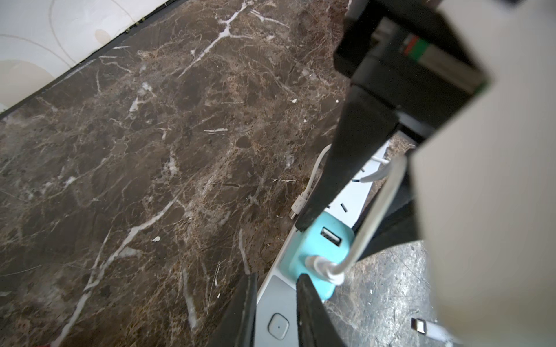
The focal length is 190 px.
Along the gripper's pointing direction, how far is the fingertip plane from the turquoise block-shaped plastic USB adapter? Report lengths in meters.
Something like 0.021 m.

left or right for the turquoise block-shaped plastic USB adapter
Should be right.

